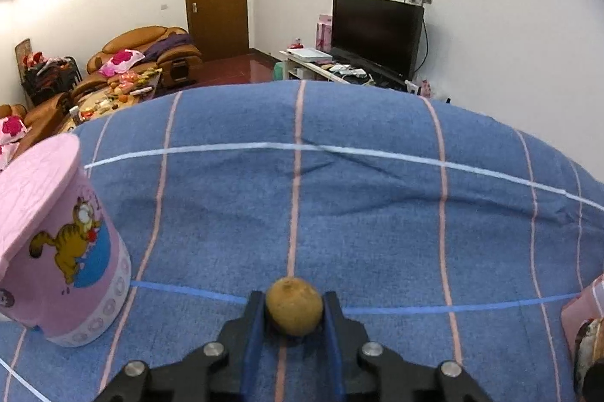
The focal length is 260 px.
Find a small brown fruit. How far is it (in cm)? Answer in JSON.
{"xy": [294, 312], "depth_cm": 10.4}
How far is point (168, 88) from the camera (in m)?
2.303
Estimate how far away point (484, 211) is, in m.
0.140
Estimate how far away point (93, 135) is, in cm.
18.0
